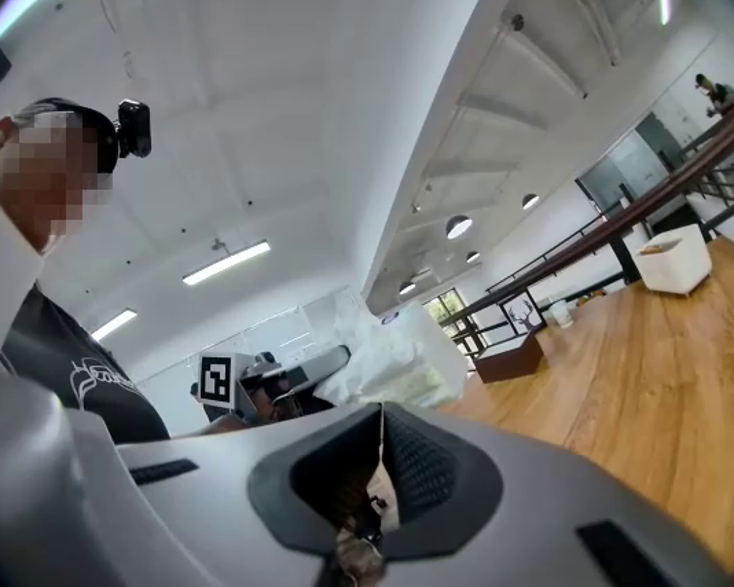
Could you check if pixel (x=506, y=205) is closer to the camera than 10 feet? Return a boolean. false
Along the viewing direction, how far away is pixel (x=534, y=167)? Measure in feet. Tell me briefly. That's 13.5 feet.
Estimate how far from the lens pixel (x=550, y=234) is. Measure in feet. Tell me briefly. I'd say 14.7 feet.
